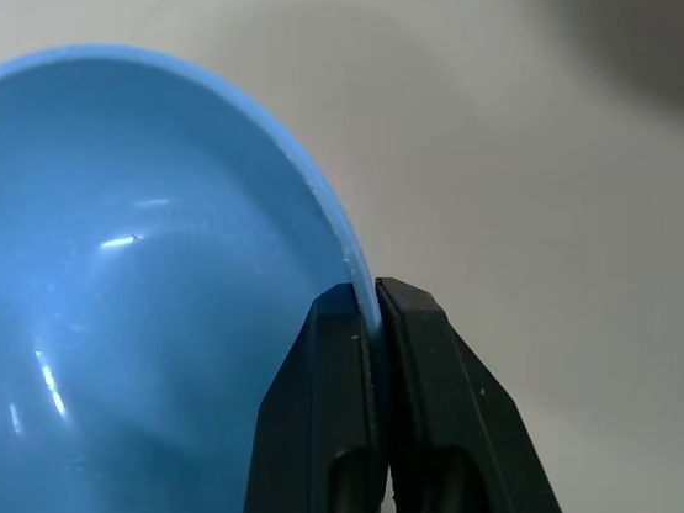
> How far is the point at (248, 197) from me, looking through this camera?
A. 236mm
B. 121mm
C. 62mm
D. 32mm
B. 121mm
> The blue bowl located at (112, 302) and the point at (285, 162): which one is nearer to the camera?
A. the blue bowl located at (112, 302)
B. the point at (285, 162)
B. the point at (285, 162)
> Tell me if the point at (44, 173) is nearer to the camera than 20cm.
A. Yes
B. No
A. Yes
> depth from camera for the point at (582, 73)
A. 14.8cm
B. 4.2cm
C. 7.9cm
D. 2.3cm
A. 14.8cm
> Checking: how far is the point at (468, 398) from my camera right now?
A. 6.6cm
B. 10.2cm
A. 6.6cm
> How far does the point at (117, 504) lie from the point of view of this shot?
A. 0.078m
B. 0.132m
B. 0.132m
